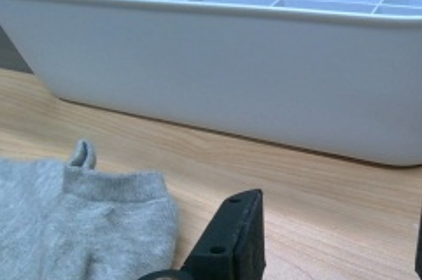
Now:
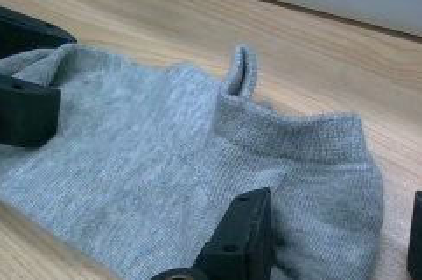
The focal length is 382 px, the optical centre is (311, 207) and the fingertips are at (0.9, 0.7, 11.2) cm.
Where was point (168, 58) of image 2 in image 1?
[39, 156]
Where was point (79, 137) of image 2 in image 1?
out of view
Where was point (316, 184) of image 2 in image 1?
[134, 215]
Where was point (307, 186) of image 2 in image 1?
[128, 216]
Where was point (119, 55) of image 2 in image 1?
out of view
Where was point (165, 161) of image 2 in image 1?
[33, 222]
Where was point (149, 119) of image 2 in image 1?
[22, 199]
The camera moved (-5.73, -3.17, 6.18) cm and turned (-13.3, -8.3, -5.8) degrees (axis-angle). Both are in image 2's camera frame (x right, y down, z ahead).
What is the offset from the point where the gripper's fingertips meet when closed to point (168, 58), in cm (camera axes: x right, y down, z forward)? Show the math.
Same point in image 1: (39, 156)
Lens distortion: small
Corrected for the turn = (39, 156) rotated by (13.3, 8.3, 5.8) degrees = (111, 45)
Shift in x = 111 − 168 = -57 px
Pixels from centre = 111 − 311 = -200 px
Depth = (focal length × move right − pixels from centre × move ahead) ÷ shift = (382 × (-5.73) − (-200) × 6.18) ÷ (-57) = (-2188.86 − (-1236)) ÷ (-57) = -952.86 ÷ (-57) = 16.7 cm
Right of the camera = (x − centre x) × depth ÷ focal length = (168 − 311) × 16.7 ÷ 382 = -6.3 cm
Down from the camera = (y − centre y) × depth ÷ focal length = (58 − 207) × 16.7 ÷ 382 = -6.5 cm
From the fingertips = (right, down, depth) − fingertips = (-6.3, -6.5, 16.7) − (0.9, 0.7, 11.2) = (-7.2, -7.2, 5.5) cm
Between the fingers? no
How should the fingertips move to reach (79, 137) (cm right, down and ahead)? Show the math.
Same point in image 1: out of view, so can't triangulate
Depth ≈ 13.7 cm
Right of the camera = (x − centre x) × depth ÷ focal length = (79 − 311) × 13.7 ÷ 382 = -8.3 cm
Down from the camera = (y − centre y) × depth ÷ focal length = (137 − 207) × 13.7 ÷ 382 = -2.5 cm
From the fingertips = (right, down, depth) − fingertips = (-8.3, -2.5, 13.7) − (0.9, 0.7, 11.2) = (-9.2, -3.2, 2.5) cm
Between the fingers? no
